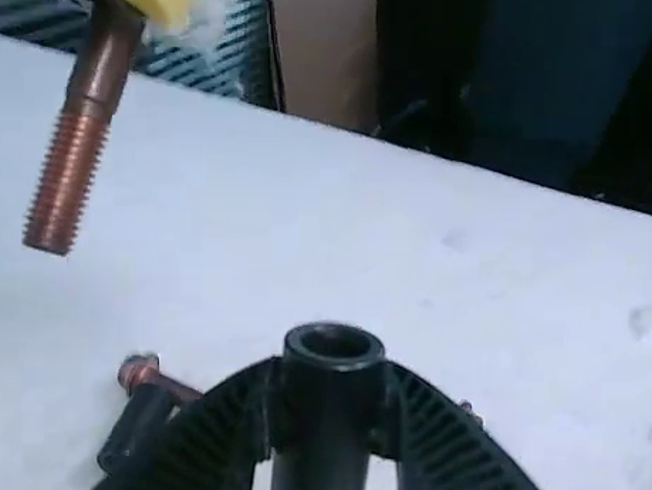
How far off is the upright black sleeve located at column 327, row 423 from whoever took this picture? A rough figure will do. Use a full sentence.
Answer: The camera sees the upright black sleeve located at column 327, row 423 at a depth of 5 in.
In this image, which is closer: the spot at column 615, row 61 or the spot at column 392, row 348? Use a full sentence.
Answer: Of the spot at column 615, row 61 and the spot at column 392, row 348, nearest the camera position is the spot at column 392, row 348.
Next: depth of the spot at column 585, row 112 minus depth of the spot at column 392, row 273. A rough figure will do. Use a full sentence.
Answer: The additional distance from the camera to the spot at column 585, row 112, beyond the spot at column 392, row 273, is 3 in.
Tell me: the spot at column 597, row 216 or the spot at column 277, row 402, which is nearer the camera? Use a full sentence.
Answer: From the camera's viewpoint, the closer of the spot at column 597, row 216 and the spot at column 277, row 402 is the spot at column 277, row 402.
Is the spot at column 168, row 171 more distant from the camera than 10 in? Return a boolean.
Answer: true
